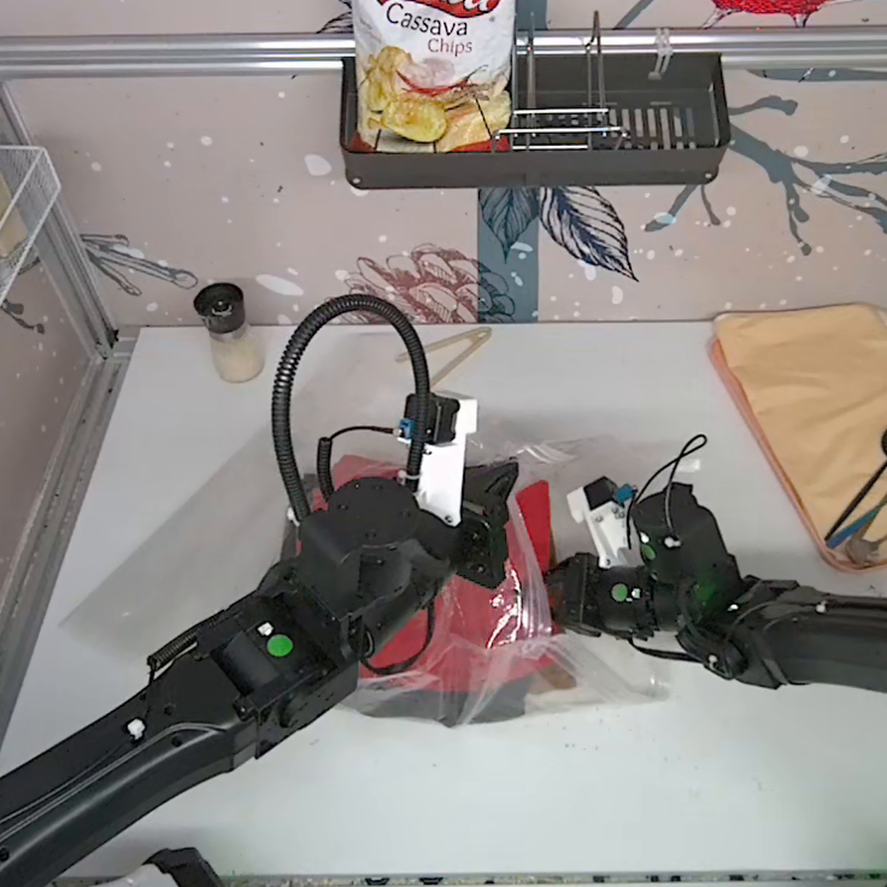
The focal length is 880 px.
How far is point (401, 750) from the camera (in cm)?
86.6
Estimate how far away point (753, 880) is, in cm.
81.0
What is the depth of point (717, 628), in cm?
69.5
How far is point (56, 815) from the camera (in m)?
0.447
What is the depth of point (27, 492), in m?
1.126
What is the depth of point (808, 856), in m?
0.807
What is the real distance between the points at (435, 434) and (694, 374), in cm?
67.0
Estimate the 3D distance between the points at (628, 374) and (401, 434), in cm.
65.5
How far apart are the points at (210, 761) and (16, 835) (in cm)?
9.9
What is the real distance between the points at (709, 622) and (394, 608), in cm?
28.9
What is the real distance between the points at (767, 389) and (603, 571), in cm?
47.0
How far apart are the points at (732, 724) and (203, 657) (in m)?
0.577
